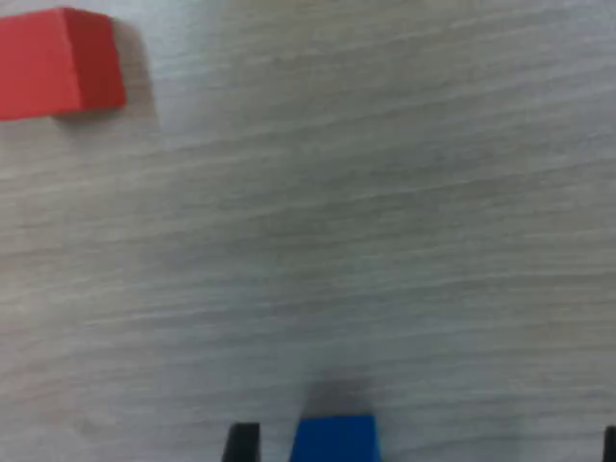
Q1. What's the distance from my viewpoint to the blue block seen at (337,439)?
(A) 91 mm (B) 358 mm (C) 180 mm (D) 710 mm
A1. C

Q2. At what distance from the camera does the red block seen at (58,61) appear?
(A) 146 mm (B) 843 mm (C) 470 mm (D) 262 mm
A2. A

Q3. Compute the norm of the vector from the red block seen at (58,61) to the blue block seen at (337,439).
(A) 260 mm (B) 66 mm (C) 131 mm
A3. C

